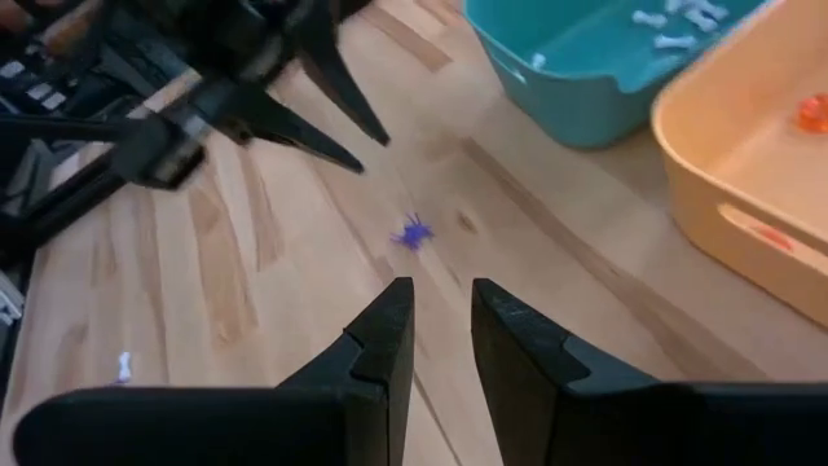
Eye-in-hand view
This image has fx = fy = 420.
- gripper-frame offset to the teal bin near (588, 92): 8.6 centimetres right, 4.6 centimetres up, 14.6 centimetres forward.
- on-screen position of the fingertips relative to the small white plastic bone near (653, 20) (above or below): Below.
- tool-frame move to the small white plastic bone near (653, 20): 17.2 centimetres right, 9.4 centimetres up, 25.5 centimetres forward.
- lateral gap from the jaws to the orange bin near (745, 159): 17.9 centimetres right.
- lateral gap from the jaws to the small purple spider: 0.5 centimetres left.
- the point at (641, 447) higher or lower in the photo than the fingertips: Lower.
